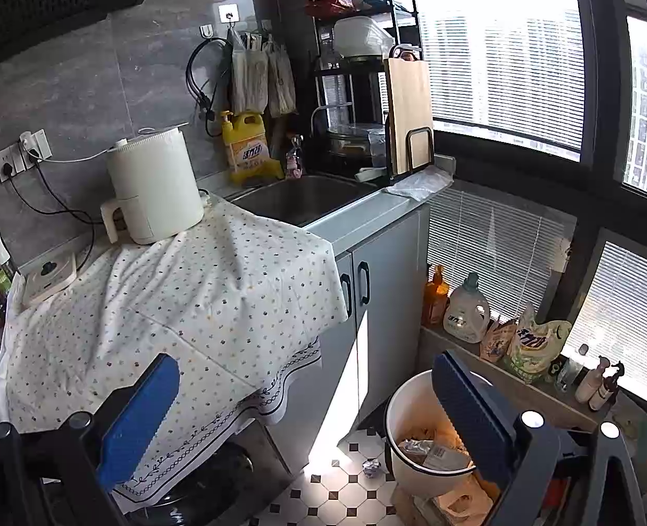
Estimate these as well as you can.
The yellow detergent bottle @ (250, 155) is farther from the camera than the spotted white cloth @ (179, 301) by 0.465 meters.
The z-distance from the camera to the tiled floor @ (325, 520) is 0.866 meters.
The camera sees the wooden cutting board @ (409, 113) at a depth of 0.732 meters.
Of the white bin @ (401, 405) and the steel sink @ (304, 196), the camera is closer to the white bin.
In this photo, of the spot at pixel (342, 395) and the spot at pixel (375, 390), the one closer to the camera is the spot at pixel (342, 395).
The black dish rack @ (367, 87) has a depth from the camera of 1.001 meters.
Measured from the camera, the closer of the spot at pixel (219, 173) and the spot at pixel (120, 208) is the spot at pixel (120, 208).
The distance between the camera and the spot at pixel (40, 291) comes out to 0.542 meters.
